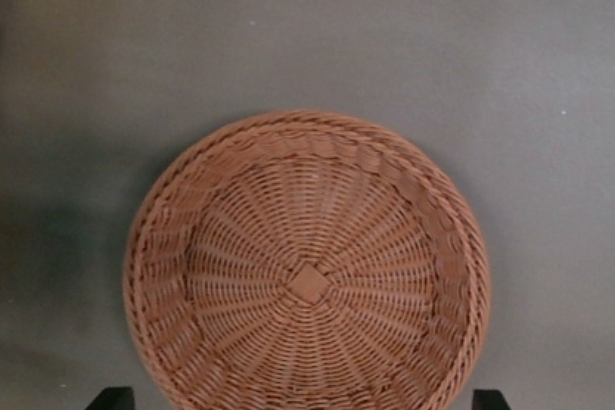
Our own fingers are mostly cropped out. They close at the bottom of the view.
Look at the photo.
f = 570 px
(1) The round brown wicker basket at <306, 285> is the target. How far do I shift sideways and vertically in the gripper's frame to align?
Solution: It's 2.4 centimeters left and 6.3 centimeters down.
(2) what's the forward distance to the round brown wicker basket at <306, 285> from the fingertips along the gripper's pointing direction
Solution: That'd be 32.2 centimeters.
